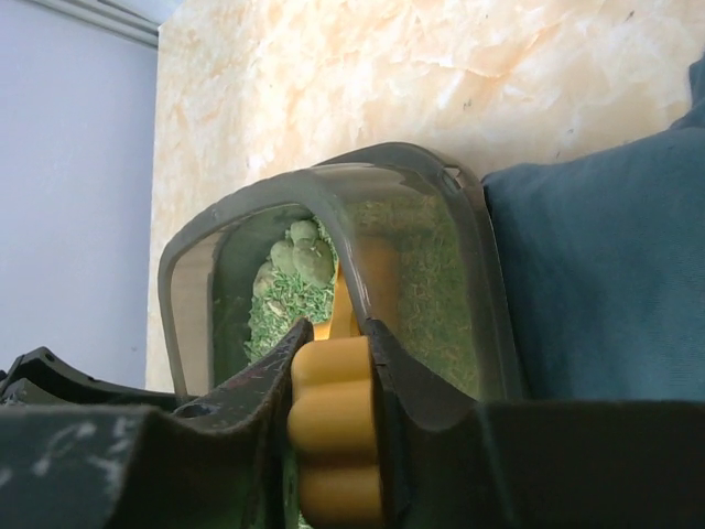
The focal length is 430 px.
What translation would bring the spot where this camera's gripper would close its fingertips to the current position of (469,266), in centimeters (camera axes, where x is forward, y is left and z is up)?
(2.5, -5.1, 2.1)

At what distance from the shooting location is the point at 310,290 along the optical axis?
31.9cm

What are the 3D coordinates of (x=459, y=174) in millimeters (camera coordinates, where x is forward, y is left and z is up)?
(187, -47, 40)

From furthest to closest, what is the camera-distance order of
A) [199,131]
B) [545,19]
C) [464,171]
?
[199,131] → [545,19] → [464,171]

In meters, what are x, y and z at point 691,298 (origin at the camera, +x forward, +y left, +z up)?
(0.143, -0.114, -0.010)

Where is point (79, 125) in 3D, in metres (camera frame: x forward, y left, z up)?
(0.647, 0.413, 0.217)

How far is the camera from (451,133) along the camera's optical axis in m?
0.265

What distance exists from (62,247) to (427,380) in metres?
0.704

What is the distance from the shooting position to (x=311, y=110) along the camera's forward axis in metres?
0.370

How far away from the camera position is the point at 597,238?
16.0 cm

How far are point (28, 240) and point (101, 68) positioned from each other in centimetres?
28.7

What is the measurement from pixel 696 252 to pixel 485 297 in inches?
2.73

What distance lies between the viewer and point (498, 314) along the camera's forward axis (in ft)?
0.564

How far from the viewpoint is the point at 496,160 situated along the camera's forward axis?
243 millimetres

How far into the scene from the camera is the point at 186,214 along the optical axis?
0.556 metres

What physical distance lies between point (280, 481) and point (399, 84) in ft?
0.905

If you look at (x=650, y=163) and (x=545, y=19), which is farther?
(x=545, y=19)

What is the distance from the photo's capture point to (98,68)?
0.664 m

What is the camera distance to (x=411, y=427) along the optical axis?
0.064 m

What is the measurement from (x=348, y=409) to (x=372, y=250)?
8.4 cm

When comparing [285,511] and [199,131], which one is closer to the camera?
[285,511]

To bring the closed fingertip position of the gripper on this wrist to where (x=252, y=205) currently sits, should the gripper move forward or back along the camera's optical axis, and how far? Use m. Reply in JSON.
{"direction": "forward", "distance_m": 0.061}

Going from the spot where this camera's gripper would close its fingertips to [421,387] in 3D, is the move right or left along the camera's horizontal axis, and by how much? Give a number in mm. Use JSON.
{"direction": "right", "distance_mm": 18}

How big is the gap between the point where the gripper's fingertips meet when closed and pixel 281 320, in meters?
0.193

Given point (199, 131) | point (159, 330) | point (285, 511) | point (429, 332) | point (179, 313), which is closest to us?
point (285, 511)

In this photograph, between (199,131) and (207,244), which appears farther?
(199,131)

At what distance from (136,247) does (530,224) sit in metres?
0.674
